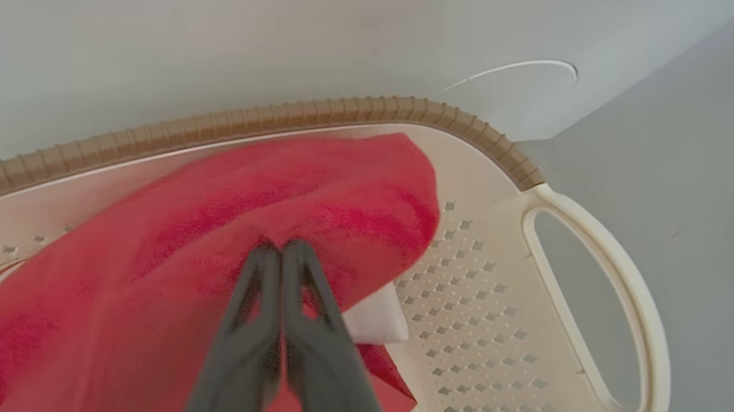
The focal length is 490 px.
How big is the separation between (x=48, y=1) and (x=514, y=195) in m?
0.191

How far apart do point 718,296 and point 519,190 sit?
28.4cm

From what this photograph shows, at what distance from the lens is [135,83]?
17.1 cm

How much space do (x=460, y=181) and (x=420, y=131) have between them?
0.110ft

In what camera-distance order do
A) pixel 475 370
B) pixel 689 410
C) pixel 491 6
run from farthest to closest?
pixel 689 410 → pixel 475 370 → pixel 491 6

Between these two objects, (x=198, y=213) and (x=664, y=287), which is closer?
(x=198, y=213)

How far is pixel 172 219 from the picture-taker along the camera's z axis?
5.78 inches

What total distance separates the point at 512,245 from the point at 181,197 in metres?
0.149

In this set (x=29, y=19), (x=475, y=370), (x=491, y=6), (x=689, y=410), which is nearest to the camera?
(x=29, y=19)

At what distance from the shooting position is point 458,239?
0.252m

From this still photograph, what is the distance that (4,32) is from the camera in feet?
0.415

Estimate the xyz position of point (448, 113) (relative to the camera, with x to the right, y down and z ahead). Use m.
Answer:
(0.035, -0.040, 0.215)

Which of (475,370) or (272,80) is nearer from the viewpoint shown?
(272,80)

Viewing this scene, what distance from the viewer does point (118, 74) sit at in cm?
16.3

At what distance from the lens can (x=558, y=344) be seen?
0.228 metres

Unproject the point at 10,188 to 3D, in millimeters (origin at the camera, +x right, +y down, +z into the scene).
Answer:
(-117, -5, 145)

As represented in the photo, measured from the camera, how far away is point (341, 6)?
165 mm

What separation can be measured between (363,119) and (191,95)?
7.2cm

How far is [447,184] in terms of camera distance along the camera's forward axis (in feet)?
0.773

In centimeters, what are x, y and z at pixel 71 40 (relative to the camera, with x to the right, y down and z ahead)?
(-9.3, -5.2, 13.9)

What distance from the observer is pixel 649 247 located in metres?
0.402

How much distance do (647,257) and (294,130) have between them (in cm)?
32.1

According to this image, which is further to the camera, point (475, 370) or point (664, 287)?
point (664, 287)
